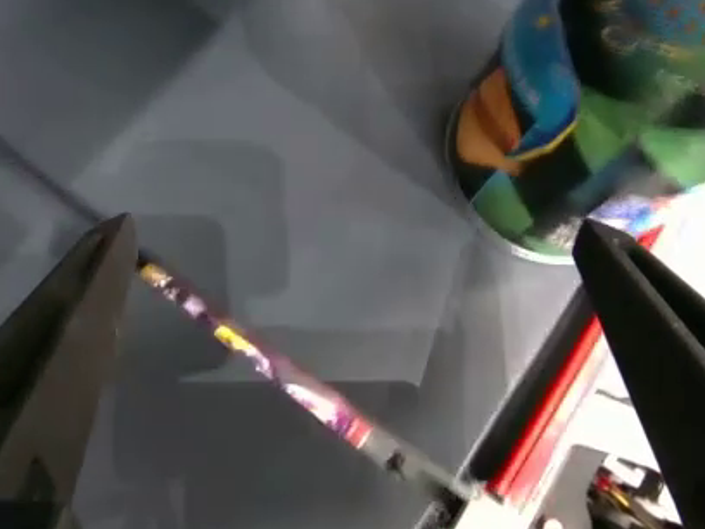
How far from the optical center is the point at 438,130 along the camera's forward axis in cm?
18.5

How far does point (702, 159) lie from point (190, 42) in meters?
0.151

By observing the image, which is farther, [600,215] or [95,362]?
[600,215]

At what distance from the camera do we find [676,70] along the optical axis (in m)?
0.099

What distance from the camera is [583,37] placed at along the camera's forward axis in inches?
4.32

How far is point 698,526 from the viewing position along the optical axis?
0.094 m

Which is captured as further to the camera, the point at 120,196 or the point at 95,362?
the point at 120,196

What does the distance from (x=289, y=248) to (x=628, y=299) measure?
0.303ft

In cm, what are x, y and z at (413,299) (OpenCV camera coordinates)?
(1.7, 1.1, 16.9)

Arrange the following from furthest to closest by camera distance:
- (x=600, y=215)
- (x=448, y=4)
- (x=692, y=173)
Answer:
1. (x=448, y=4)
2. (x=600, y=215)
3. (x=692, y=173)

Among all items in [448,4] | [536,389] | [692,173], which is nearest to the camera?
[692,173]

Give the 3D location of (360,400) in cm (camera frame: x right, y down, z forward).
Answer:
(0.2, 3.8, 16.0)

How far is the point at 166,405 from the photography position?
0.508ft

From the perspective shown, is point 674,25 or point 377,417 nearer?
point 674,25

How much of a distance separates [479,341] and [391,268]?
0.106 ft

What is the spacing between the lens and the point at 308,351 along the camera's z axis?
162mm

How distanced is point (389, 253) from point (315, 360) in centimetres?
3.8

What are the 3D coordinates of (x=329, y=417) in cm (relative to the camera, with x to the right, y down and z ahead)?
(-0.7, 4.2, 15.8)

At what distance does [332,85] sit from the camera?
187 millimetres

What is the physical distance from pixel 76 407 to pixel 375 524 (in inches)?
3.58

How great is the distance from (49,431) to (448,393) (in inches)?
4.27

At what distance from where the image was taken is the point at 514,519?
158mm

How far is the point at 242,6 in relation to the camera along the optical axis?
0.194m
